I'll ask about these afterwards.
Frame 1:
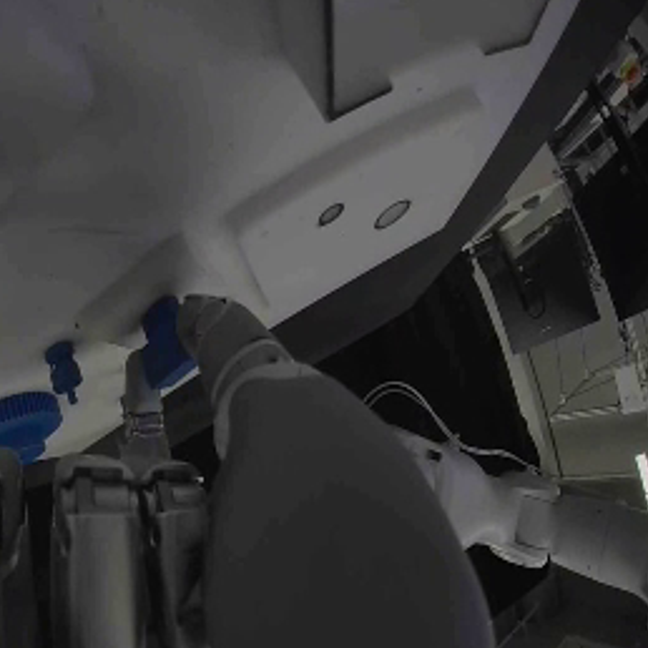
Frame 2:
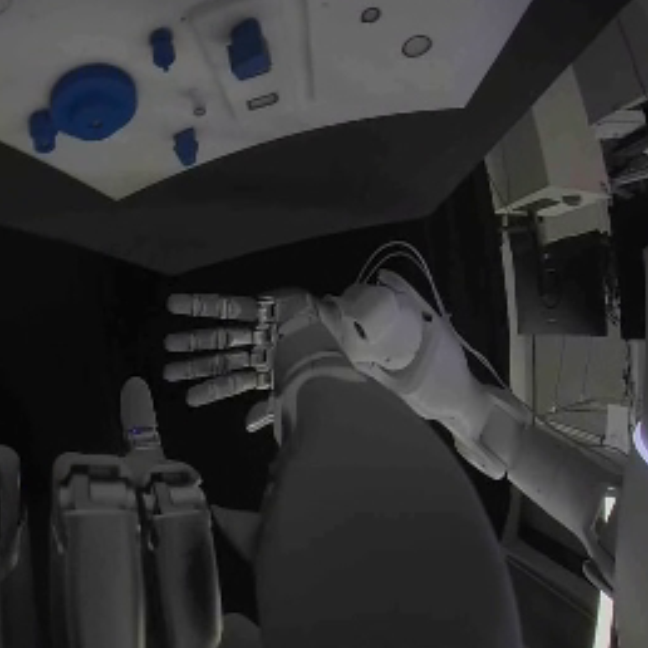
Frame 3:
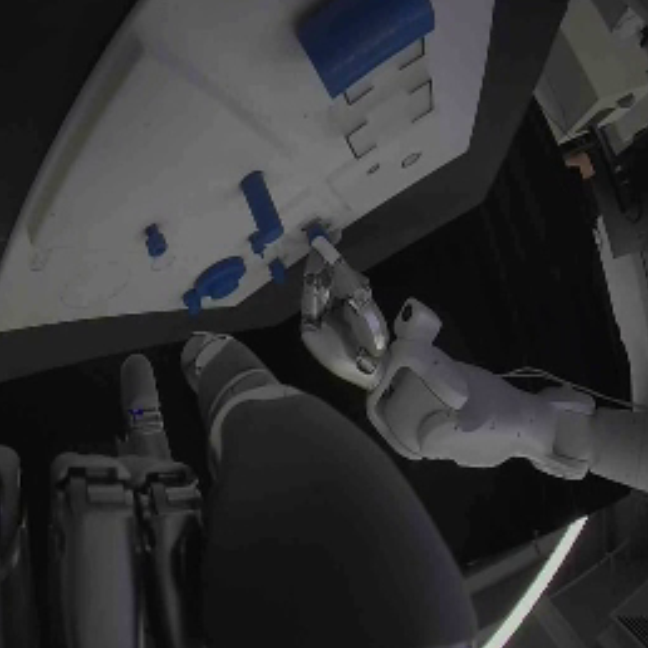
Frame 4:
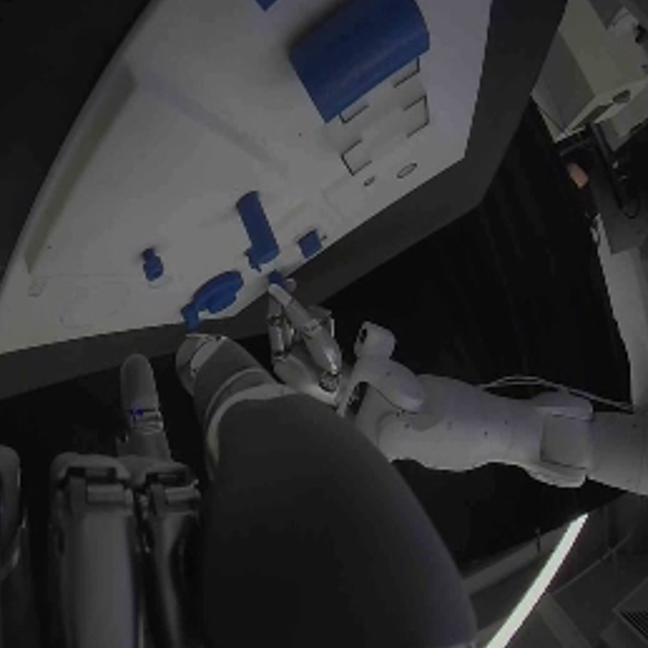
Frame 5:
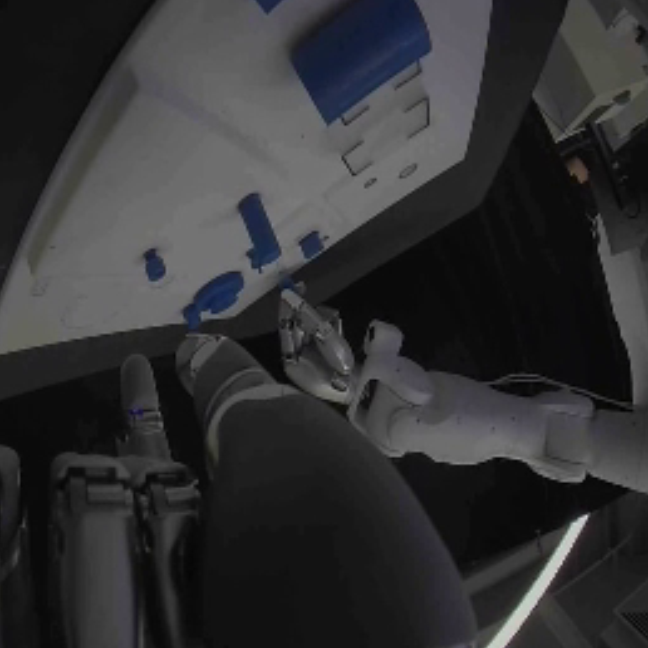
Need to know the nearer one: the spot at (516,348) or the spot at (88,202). The spot at (88,202)
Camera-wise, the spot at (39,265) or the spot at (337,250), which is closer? The spot at (39,265)
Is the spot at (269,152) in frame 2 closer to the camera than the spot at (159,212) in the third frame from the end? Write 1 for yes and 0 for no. 0
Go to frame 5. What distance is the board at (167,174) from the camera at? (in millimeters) 157 mm
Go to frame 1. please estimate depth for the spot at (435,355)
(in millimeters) 1348 mm
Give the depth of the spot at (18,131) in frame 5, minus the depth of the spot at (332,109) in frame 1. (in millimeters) 21 mm
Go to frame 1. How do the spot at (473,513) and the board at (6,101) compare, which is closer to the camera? The board at (6,101)
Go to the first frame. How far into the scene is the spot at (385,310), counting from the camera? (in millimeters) 549 mm
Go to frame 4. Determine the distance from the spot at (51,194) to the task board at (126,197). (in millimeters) 39 mm
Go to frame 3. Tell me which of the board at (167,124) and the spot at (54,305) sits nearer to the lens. The board at (167,124)
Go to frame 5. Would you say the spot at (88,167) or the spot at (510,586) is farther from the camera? The spot at (510,586)
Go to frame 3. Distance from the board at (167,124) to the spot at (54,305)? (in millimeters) 173 mm
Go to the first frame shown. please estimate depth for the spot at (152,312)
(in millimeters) 129 mm
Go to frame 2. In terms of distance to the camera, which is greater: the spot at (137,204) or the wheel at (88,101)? The spot at (137,204)
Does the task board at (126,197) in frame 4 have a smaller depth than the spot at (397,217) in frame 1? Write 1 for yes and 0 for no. 1
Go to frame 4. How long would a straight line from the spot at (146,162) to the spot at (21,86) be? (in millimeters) 64 mm
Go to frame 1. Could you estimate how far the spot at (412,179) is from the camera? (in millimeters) 170 mm
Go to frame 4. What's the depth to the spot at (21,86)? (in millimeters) 86 mm
